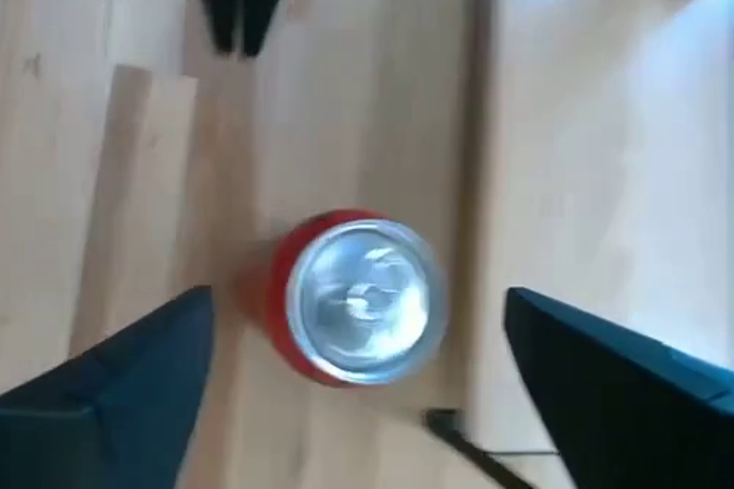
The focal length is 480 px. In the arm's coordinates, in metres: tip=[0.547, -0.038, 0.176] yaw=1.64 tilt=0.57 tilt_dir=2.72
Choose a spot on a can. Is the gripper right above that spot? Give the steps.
Can: at (344, 303)
Where the gripper would land: (315, 302)
Offset right in the picture ≈ 0.010 m
Offset up in the picture ≈ -0.001 m
Picture right, in the arm's axes = (cos(yaw), sin(yaw)) = (cos(1.64), sin(1.64)) = (-0.069, 0.998)
Picture up, in the arm's axes = (-sin(yaw), cos(yaw)) = (-0.998, -0.069)
Move = offset right × picture right + offset up × picture up = 0.010 × (-0.069, 0.998) + (-0.001) × (-0.998, -0.069) = (0.000, 0.010) m
Target = tip + move = (0.547, -0.038) + (0.000, 0.010) = (0.547, -0.028) m
Length of the move = √(0.000² + 0.010²) = 0.010 m
Lined up (within 0.02 m)? 0.010 < 0.02, so yes
